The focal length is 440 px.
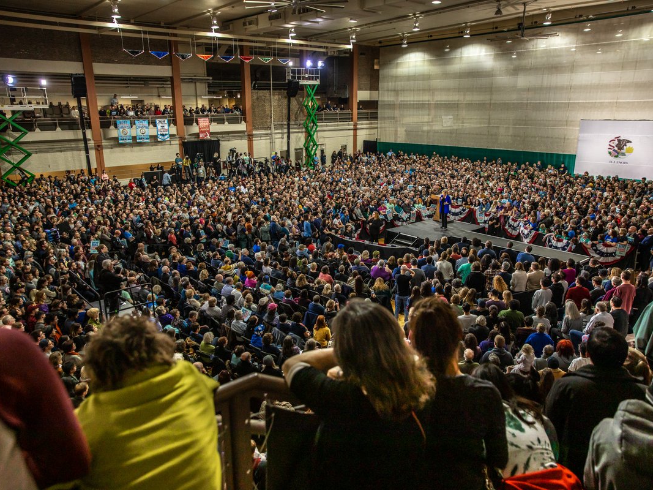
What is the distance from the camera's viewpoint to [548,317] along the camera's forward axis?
22.5 feet

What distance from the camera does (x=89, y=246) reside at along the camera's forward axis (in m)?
11.2

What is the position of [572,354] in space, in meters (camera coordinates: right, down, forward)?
(2.77, 1.24, 5.04)

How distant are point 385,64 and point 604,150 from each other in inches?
632

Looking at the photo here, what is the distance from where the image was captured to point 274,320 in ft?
23.7

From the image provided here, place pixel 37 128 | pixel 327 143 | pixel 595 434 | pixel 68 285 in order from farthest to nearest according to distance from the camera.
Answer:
pixel 327 143 > pixel 37 128 > pixel 68 285 > pixel 595 434

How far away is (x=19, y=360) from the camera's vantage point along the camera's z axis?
1.03 m

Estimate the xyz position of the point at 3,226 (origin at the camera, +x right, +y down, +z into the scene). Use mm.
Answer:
(-8553, -494, 11487)

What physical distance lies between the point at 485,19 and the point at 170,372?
82.2 feet

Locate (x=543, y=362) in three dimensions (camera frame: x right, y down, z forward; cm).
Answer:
(242, 131, 498)

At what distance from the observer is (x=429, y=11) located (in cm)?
2009

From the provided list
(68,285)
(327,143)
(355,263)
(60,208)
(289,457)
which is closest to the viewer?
(289,457)

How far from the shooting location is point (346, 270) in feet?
32.9

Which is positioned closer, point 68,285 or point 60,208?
point 68,285

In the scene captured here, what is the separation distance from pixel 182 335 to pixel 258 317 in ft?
4.25

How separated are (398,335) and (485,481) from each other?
0.71 m

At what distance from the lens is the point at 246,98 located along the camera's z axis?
26.4 meters

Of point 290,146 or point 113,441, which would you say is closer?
point 113,441

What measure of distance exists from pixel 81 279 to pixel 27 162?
45.2 feet

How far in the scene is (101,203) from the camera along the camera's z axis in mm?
15147

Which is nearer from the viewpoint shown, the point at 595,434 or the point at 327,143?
the point at 595,434

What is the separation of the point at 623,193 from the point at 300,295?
42.6 feet

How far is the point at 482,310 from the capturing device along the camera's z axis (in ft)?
23.0
